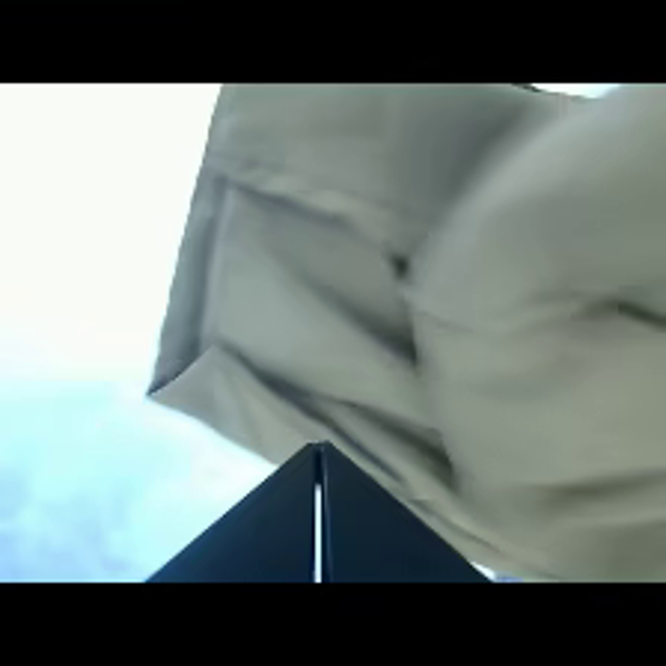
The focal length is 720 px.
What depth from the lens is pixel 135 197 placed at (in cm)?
35.8

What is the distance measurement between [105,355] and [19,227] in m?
0.077

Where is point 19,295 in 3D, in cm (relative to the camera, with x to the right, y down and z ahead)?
(-14.7, -2.5, 36.0)

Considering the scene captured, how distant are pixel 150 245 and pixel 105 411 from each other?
88mm

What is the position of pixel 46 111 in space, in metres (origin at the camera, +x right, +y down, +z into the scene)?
(-0.132, -0.117, 0.357)

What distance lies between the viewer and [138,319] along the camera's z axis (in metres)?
0.362

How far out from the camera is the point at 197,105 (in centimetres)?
35.7

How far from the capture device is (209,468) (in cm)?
36.7

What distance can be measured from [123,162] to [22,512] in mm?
187

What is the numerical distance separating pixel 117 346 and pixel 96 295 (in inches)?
1.08

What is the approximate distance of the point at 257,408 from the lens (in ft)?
1.162

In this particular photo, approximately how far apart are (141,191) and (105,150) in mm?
27

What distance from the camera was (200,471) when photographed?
1.204 feet

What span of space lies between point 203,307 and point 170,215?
50 mm

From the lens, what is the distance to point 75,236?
35.9 centimetres

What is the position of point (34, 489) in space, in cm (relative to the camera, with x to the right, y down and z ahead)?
(-14.2, 7.4, 36.7)

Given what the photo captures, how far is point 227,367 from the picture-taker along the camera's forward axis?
1.162ft

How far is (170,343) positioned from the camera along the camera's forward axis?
36.0 centimetres
